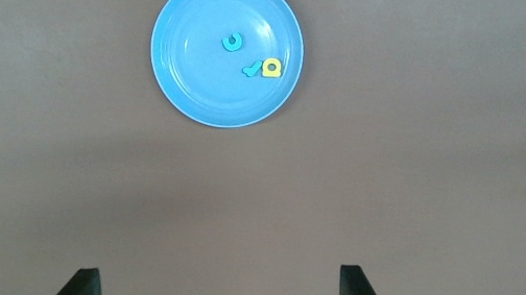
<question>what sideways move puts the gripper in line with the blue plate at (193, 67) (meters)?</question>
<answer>left 0.065</answer>
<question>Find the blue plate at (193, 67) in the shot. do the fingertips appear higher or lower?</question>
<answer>lower</answer>
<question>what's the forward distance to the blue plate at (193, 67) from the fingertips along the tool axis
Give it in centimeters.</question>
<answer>39.4</answer>
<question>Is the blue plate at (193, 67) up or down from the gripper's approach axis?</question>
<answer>up</answer>
